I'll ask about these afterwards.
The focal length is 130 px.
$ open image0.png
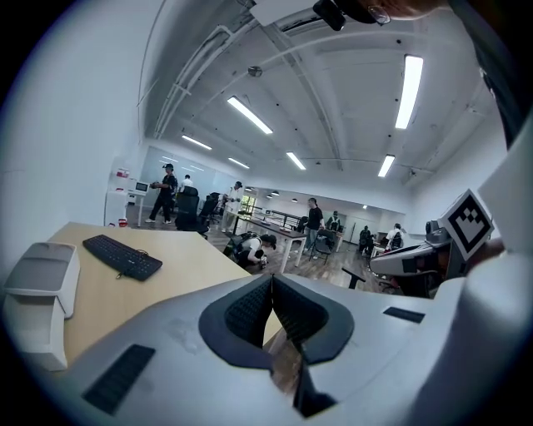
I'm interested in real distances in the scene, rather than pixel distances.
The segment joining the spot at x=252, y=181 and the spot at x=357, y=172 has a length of 4.65 meters.
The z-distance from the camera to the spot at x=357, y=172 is 4.03 meters.
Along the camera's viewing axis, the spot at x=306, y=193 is 5.00 meters out.
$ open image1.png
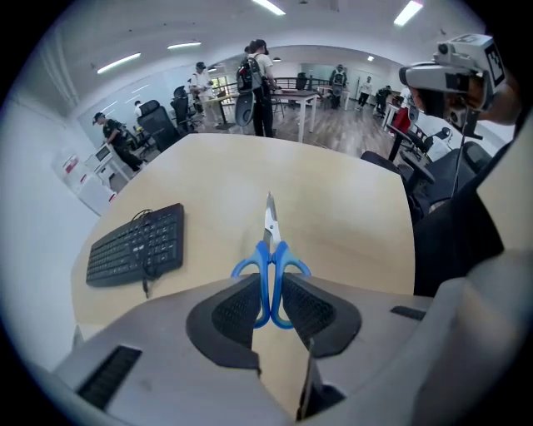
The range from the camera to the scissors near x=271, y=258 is 0.12 meters.
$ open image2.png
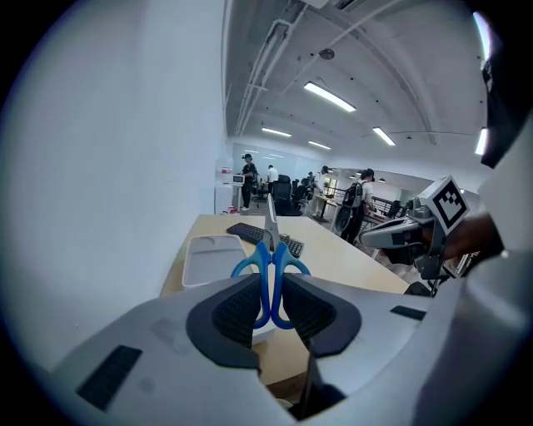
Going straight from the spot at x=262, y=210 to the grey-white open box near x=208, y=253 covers 3.37 meters.
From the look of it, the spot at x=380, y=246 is 0.17 meters from the camera.
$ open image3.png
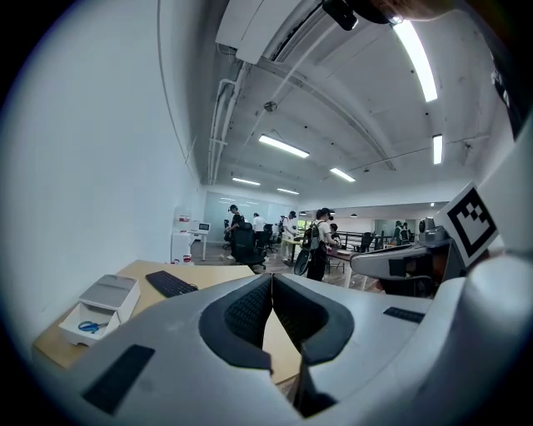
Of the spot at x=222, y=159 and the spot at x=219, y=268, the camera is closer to the spot at x=219, y=268.
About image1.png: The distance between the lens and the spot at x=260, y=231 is 0.21 meters.
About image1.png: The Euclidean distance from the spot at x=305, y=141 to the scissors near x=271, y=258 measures 2.22 meters.
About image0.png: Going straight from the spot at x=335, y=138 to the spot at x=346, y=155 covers 1.02 meters.
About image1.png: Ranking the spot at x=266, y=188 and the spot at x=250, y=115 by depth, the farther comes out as the spot at x=250, y=115.
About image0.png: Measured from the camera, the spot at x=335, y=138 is 2.83 meters away.
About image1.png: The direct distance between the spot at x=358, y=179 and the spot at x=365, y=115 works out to 5.73 meters.
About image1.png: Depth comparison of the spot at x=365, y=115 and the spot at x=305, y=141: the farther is the spot at x=365, y=115.
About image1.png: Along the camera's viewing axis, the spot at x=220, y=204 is 0.25 meters out.
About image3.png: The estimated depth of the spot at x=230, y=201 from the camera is 5.16 meters.
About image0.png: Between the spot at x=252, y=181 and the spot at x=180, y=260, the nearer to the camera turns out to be the spot at x=180, y=260.
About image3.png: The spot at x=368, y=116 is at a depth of 1.70 meters.
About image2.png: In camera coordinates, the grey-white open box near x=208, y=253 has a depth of 0.38 meters.
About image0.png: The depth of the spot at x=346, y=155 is 3.50 meters.
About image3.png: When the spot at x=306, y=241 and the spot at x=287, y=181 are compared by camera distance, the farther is the spot at x=287, y=181.
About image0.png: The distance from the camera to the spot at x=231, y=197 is 3.71 meters.
